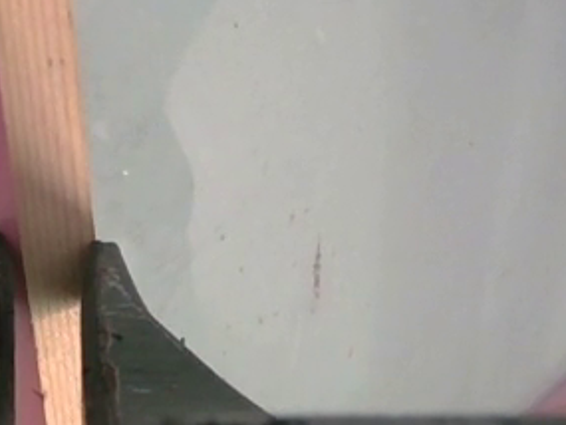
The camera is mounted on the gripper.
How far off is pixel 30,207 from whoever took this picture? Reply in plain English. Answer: The z-distance from the camera to pixel 30,207 is 12.7 cm.
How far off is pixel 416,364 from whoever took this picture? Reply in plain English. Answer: The z-distance from the camera to pixel 416,364 is 31.1 cm.
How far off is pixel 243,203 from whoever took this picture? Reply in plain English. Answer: The z-distance from the camera to pixel 243,203 is 20.7 cm.
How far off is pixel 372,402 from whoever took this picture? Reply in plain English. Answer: The z-distance from the camera to pixel 372,402 is 29.6 cm.
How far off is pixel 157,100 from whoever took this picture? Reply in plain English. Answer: The z-distance from the camera to pixel 157,100 is 17.3 cm.
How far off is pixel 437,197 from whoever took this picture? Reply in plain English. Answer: The z-distance from the camera to pixel 437,197 is 28.1 cm.
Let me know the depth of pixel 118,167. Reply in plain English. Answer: In this image, the depth of pixel 118,167 is roughly 17.1 cm.
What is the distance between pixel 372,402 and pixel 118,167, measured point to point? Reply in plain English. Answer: The straight-line distance between pixel 372,402 and pixel 118,167 is 15.6 cm.
